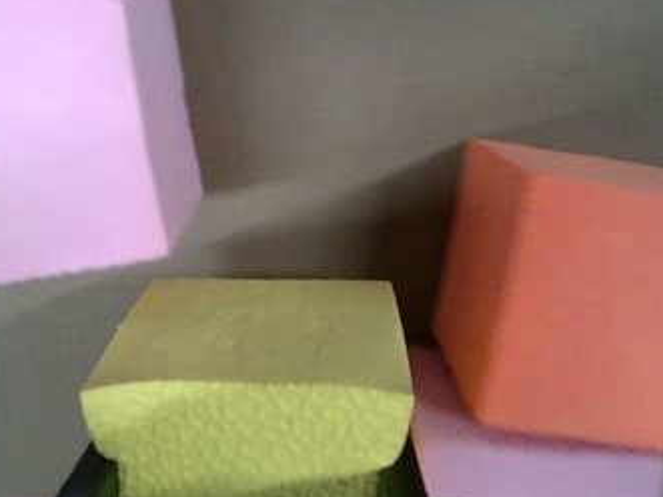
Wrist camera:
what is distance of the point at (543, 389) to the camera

0.18 m.

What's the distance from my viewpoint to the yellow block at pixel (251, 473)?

0.14 m.

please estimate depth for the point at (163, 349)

0.15 m.

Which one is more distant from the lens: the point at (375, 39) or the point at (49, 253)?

The point at (375, 39).

